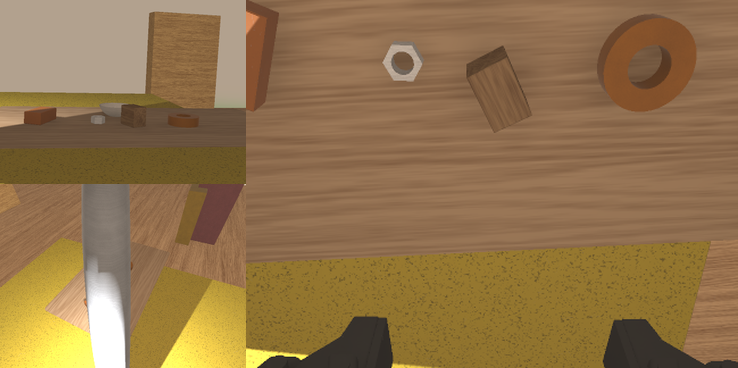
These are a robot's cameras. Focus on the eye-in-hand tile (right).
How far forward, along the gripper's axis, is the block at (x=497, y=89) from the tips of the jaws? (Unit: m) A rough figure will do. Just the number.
0.22
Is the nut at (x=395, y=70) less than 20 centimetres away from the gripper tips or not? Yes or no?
no
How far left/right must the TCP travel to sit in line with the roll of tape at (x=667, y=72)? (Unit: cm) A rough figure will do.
14 right
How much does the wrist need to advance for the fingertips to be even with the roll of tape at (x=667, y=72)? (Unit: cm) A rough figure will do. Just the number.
25
